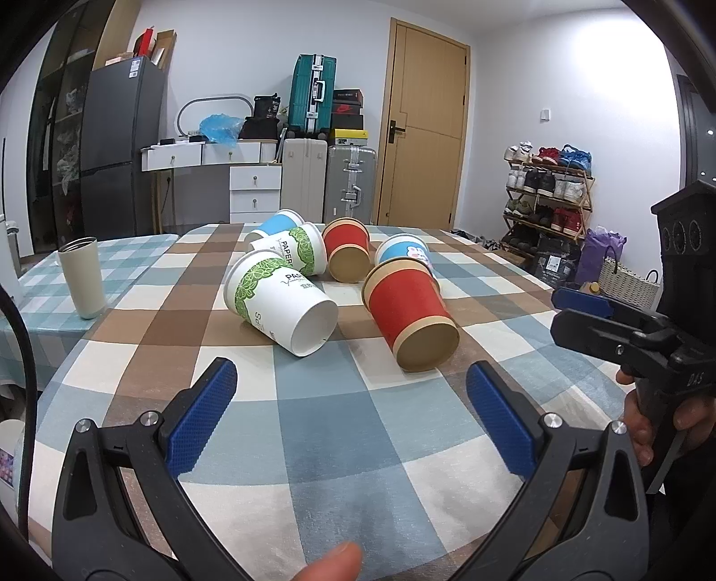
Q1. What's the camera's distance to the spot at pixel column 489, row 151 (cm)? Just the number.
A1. 246

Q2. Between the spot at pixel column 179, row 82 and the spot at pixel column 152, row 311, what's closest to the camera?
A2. spot at pixel column 152, row 311

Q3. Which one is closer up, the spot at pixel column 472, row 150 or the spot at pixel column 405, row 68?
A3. spot at pixel column 405, row 68

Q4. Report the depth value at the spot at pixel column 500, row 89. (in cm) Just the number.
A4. 208

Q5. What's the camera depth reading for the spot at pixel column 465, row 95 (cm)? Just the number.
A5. 241

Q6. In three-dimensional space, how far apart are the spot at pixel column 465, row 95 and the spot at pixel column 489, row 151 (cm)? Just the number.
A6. 77

